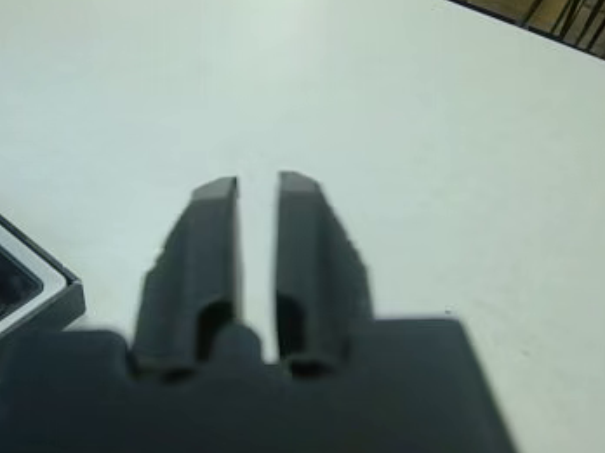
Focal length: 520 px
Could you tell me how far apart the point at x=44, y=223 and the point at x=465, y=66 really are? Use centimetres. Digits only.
39.6
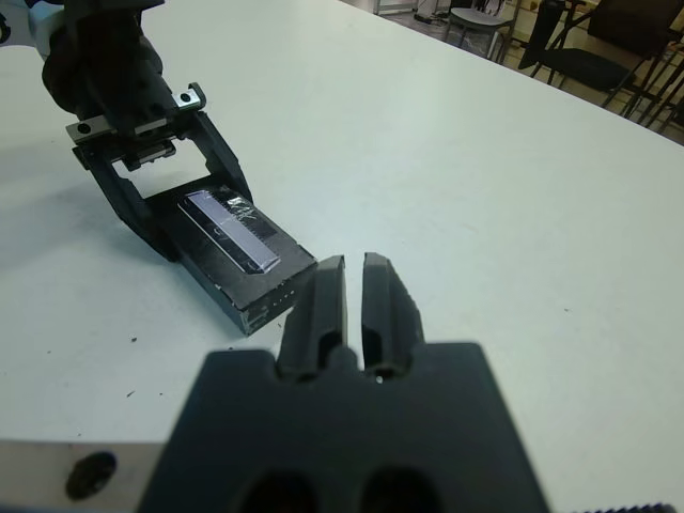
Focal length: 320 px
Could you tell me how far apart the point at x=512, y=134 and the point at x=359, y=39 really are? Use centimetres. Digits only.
33.3
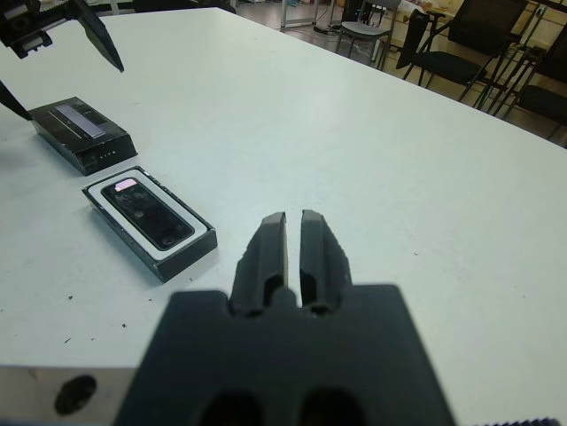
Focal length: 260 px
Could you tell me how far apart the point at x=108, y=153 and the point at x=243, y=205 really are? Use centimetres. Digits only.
14.4
